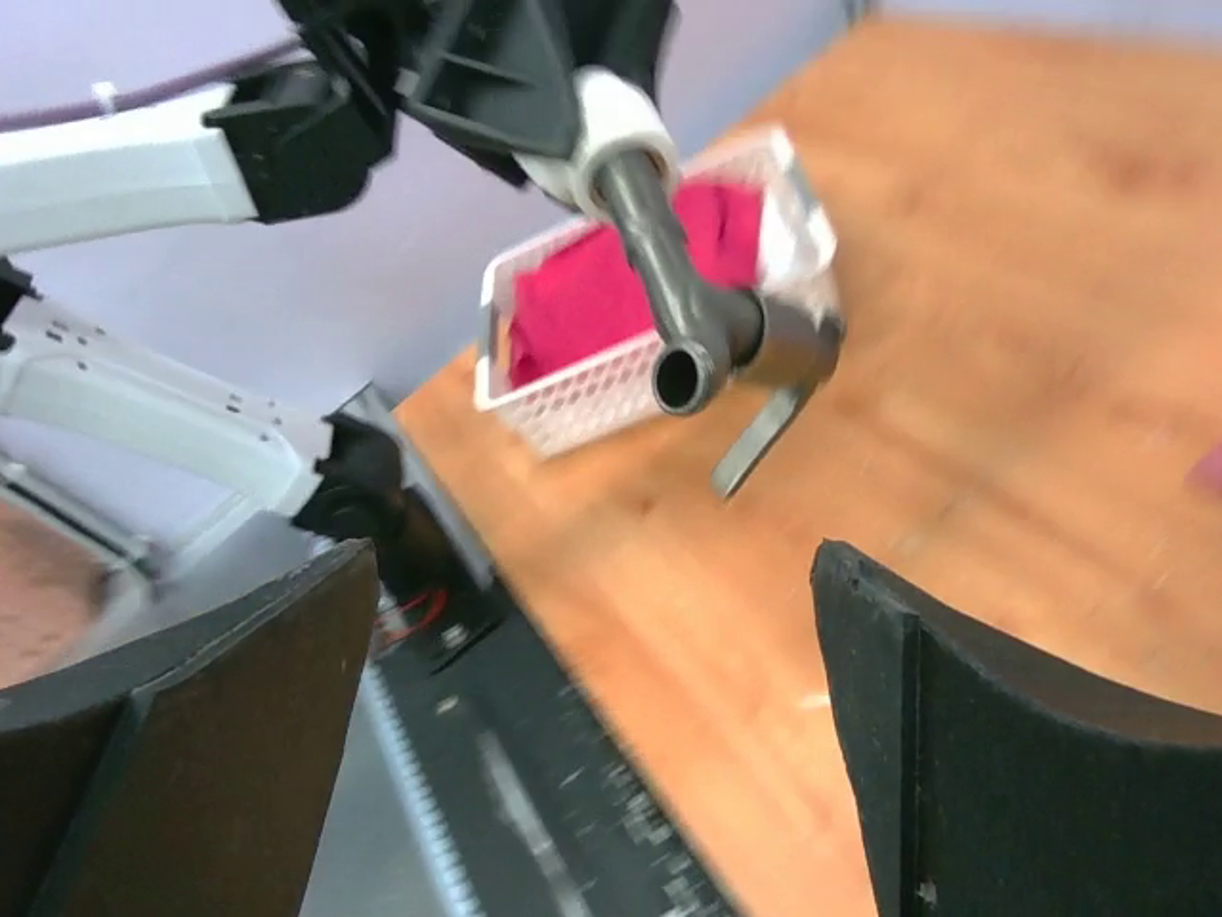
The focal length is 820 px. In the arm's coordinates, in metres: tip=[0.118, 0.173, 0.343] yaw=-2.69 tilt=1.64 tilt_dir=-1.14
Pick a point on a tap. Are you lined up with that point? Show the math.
Tap: pixel (695, 325)
Where the gripper would land if it went straight down: below the picture
Offset right in the picture ≈ 0.017 m
Offset up in the picture ≈ 0.092 m
Picture right, in the arm's axes = (cos(yaw), sin(yaw)) = (cos(-2.69), sin(-2.69)) = (-0.900, -0.436)
Picture up, in the arm's axes = (-sin(yaw), cos(yaw)) = (0.436, -0.900)
Move = offset right × picture right + offset up × picture up = 0.017 × (-0.900, -0.436) + 0.092 × (0.436, -0.900) = (0.025, -0.090) m
New position = tip + move = (0.118, 0.173) + (0.025, -0.090) = (0.143, 0.083) m
Distance to move = √(0.025² + (-0.090)²) = 0.093 m
Lined up (within 0.02 m)? 0.093 ≥ 0.02, so no
